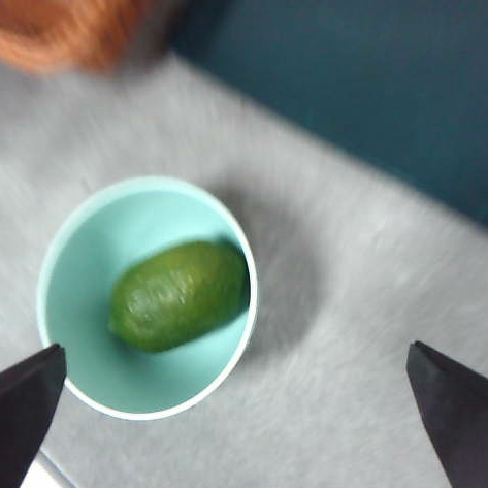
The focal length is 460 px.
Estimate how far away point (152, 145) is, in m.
0.32
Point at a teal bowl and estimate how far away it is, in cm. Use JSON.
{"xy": [143, 216], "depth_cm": 27.1}
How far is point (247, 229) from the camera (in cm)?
28.6
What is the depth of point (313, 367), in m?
0.26
